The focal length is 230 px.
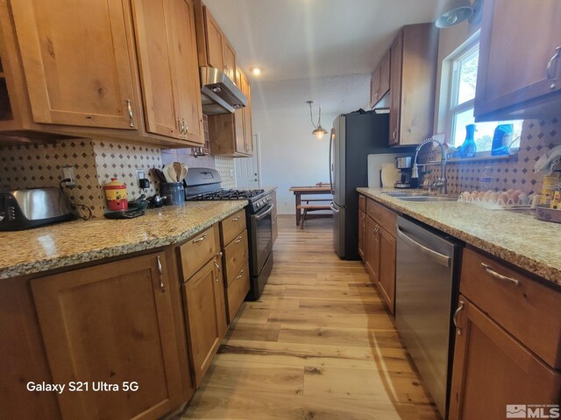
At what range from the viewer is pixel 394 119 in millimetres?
2393

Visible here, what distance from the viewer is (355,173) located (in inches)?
107

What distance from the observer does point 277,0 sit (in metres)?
1.75

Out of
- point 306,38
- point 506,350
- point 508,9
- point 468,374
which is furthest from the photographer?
point 306,38

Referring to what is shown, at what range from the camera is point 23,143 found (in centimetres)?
130

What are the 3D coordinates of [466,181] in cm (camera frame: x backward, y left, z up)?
(-179, -144, 22)

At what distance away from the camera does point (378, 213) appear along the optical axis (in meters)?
1.93

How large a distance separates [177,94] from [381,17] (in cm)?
185

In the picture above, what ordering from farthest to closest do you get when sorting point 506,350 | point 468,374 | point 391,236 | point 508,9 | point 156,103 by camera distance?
point 391,236, point 156,103, point 508,9, point 468,374, point 506,350

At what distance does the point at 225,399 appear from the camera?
118cm

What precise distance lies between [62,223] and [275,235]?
2.16 metres

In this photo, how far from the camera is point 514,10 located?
959 mm

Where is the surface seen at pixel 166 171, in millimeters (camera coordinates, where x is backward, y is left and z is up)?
(-1856, 912, 313)

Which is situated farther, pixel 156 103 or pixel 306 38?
pixel 306 38

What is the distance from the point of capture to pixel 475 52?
6.06 ft

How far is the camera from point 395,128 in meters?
2.38

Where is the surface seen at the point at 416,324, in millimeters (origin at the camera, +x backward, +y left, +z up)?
(-1207, -712, -598)

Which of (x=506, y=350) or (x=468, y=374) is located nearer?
(x=506, y=350)

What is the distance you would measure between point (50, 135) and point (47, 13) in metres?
0.53

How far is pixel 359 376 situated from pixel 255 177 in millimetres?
5038

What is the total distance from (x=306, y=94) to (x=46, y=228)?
4070 mm

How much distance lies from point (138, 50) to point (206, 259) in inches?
44.9

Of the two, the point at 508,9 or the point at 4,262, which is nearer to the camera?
the point at 4,262
